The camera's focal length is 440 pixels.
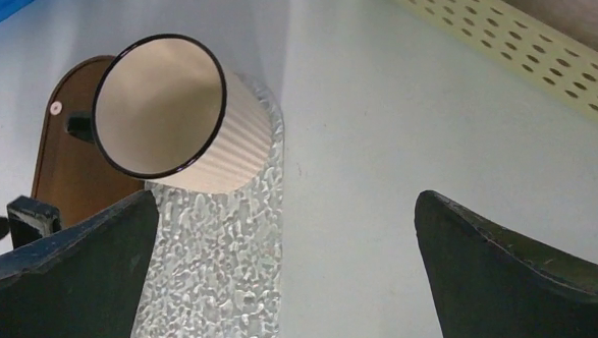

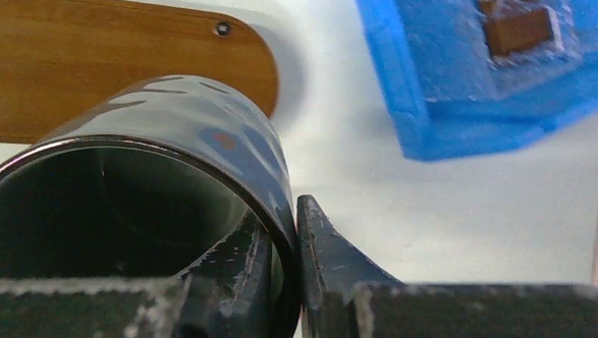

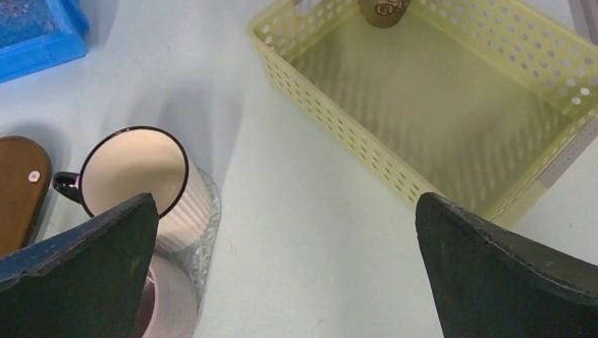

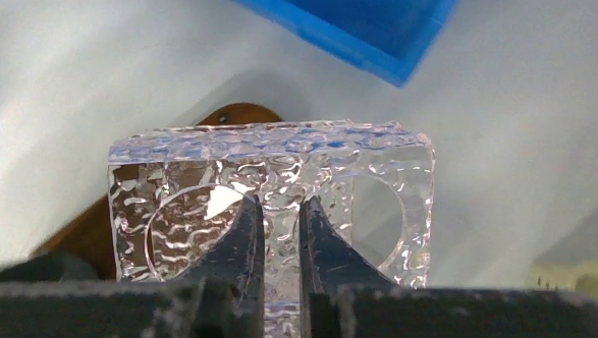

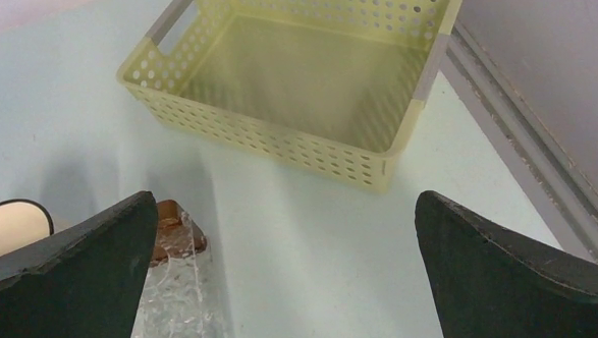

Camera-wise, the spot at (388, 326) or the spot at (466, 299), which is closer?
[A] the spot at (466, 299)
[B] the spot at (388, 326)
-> [A] the spot at (466, 299)
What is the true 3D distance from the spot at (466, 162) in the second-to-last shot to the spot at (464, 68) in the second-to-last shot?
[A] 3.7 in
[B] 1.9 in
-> [A] 3.7 in
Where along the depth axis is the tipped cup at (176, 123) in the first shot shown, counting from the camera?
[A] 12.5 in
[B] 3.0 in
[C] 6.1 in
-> [A] 12.5 in
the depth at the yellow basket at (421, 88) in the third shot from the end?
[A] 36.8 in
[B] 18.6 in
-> [B] 18.6 in
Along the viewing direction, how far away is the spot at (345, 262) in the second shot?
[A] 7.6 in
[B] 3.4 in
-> [B] 3.4 in
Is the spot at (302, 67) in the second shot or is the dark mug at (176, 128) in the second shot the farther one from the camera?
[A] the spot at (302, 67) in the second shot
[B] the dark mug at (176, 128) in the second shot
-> [A] the spot at (302, 67) in the second shot
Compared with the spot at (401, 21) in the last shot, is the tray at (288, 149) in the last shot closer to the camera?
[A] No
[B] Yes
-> [B] Yes
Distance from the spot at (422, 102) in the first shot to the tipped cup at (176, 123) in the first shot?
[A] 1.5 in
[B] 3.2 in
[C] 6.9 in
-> [C] 6.9 in
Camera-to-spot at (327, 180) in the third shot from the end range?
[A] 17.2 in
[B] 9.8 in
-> [A] 17.2 in
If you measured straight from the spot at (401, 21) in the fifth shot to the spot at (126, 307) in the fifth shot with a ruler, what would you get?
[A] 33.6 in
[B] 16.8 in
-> [B] 16.8 in
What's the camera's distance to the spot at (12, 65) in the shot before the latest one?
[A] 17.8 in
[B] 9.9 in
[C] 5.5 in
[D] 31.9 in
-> [A] 17.8 in
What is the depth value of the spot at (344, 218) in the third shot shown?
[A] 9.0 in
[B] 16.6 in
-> [B] 16.6 in
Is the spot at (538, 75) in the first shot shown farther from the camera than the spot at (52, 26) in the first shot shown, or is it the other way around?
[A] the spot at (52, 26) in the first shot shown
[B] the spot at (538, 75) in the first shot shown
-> [A] the spot at (52, 26) in the first shot shown
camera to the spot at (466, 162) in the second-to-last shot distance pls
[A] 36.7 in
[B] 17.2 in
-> [B] 17.2 in
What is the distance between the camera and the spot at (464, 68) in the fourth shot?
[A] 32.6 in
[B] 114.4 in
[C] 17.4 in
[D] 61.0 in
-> [C] 17.4 in
